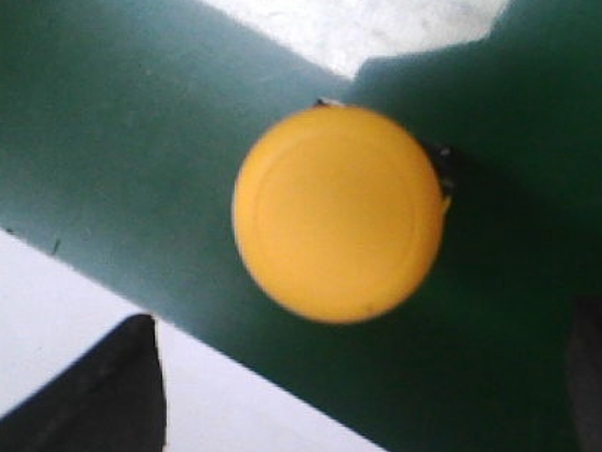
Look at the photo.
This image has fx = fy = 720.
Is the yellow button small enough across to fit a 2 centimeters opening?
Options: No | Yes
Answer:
No
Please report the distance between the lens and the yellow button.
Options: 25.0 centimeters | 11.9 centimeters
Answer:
11.9 centimeters
